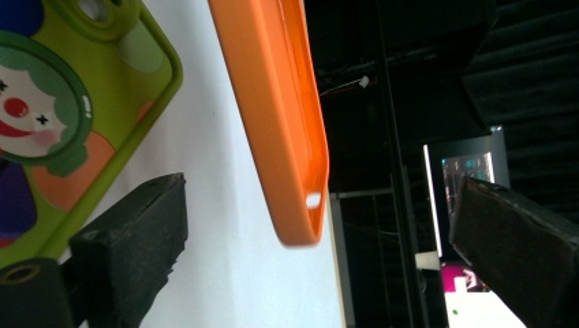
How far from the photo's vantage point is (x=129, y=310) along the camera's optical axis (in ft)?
0.203

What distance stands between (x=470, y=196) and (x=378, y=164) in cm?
154.9

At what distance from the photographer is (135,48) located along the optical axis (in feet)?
0.435

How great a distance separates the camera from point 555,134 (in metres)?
1.448

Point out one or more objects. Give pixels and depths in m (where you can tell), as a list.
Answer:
- green case (82, 108): 0.106 m
- orange case (290, 137)

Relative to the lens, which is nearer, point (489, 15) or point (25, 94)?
point (25, 94)

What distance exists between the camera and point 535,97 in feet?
4.785

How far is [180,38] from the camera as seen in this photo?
0.595ft

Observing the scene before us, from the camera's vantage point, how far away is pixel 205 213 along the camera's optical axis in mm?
179

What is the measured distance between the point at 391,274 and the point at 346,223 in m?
0.382

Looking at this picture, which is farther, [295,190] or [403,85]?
[403,85]

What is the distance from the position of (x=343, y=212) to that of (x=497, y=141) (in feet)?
2.855

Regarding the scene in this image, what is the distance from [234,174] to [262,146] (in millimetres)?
141

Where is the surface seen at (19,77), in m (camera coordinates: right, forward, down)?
(-0.082, 0.090, -0.026)

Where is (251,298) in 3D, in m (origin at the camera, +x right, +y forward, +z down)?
(-0.027, 0.212, 0.097)

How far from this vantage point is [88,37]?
111 mm

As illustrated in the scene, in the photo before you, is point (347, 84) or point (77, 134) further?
point (347, 84)

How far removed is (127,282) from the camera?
6.1 cm
